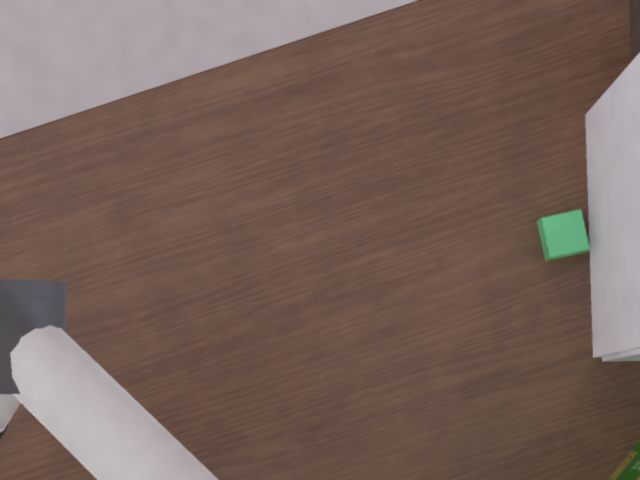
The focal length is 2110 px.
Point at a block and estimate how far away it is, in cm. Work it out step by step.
Pixel: (563, 235)
Edge pixels: (541, 240), (585, 230)
Apparent size = √((585 − 541)² + (240 − 230)²) = 45 px
True size ≈ 3.8 cm
Depth = focal length × true size / apparent size = 2110 × 3.8 / 45 = 178.2 cm
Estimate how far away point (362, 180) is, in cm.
177.8
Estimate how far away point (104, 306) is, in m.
1.768
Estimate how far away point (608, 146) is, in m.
1.648
